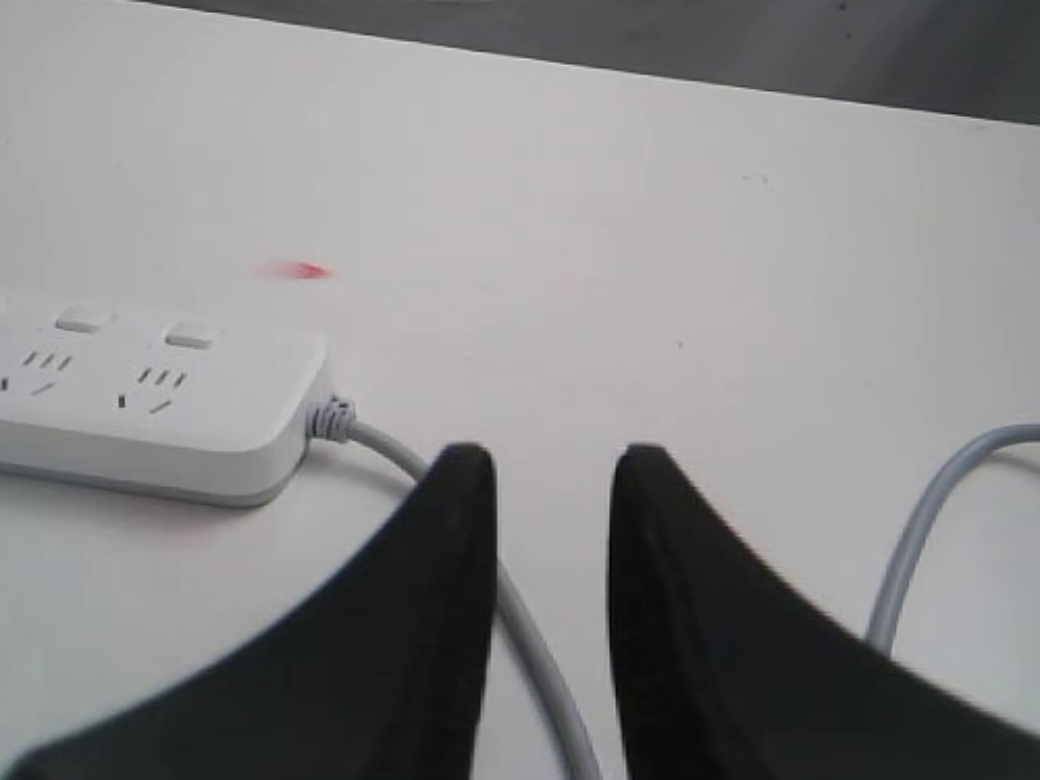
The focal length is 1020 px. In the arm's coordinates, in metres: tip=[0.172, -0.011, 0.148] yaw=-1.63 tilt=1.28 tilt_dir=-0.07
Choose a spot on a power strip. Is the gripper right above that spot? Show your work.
Power strip: pixel (138, 400)
Where the gripper would land: below the image
Offset right in the image ≈ -0.131 m
Offset up in the image ≈ 0.183 m
Image right, in the arm's axes = (cos(yaw), sin(yaw)) = (cos(-1.63), sin(-1.63)) = (-0.059, -0.998)
Image up, in the arm's axes = (-sin(yaw), cos(yaw)) = (0.998, -0.059)
Move = offset right × image right + offset up × image up = -0.131 × (-0.059, -0.998) + 0.183 × (0.998, -0.059) = (0.190, 0.120) m
Goal = tip + move = (0.172, -0.011) + (0.190, 0.120) = (0.362, 0.109) m
Distance to move = √(0.190² + 0.120²) = 0.225 m
Lined up (within 0.02 m)? 0.225 ≥ 0.02, so no
